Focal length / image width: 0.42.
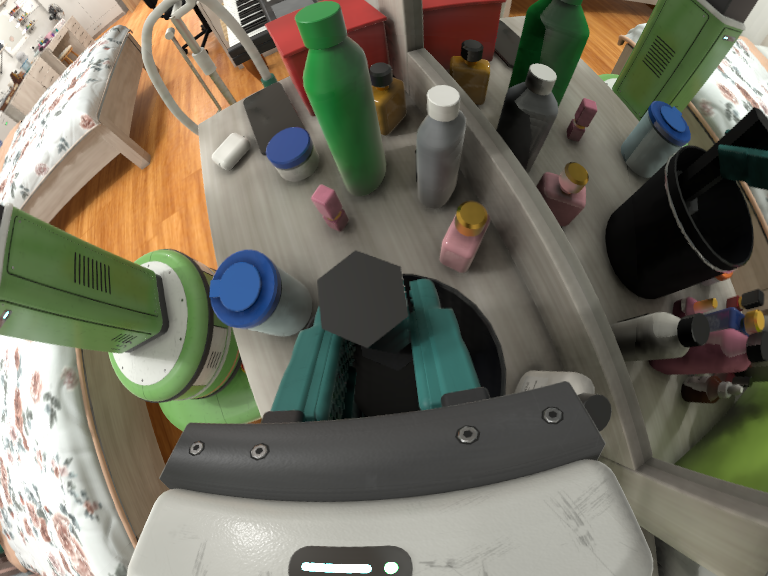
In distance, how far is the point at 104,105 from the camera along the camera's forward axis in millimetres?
1042

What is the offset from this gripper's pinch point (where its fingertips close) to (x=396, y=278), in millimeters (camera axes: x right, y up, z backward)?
(5, 14, 57)

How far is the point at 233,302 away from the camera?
10.09 inches

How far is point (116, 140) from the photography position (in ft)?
3.788

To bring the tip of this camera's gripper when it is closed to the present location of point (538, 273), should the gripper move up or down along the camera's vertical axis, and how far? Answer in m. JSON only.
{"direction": "up", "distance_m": 0.026}

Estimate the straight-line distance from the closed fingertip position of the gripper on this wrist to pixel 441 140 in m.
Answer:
0.175

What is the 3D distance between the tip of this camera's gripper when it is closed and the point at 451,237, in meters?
0.168

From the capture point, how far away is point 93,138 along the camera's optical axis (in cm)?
104.9

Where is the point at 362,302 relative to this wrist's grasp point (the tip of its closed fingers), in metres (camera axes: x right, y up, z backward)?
(-0.005, 0.007, 0.058)

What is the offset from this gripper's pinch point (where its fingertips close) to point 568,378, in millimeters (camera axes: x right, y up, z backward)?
(141, -57, -58)

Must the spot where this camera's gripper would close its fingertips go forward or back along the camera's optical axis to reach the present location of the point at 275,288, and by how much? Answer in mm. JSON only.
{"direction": "forward", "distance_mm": 107}

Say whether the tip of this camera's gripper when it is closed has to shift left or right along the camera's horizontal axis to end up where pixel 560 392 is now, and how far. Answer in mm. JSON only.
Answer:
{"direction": "right", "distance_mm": 39}

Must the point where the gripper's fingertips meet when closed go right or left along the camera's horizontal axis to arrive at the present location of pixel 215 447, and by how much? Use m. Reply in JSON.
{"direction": "left", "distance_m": 0.037}

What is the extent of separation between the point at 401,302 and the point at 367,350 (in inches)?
5.31

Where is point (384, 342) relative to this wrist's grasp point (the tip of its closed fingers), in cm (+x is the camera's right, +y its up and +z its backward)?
(0.2, -0.7, 4.3)

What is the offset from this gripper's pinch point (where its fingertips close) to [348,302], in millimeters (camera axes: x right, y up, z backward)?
(-9, 7, 58)

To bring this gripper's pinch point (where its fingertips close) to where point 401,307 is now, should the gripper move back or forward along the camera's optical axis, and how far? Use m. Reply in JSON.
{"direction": "back", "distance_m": 0.059}

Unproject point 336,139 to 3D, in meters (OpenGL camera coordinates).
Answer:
(-0.044, 0.136, -0.273)

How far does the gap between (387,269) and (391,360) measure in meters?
0.134
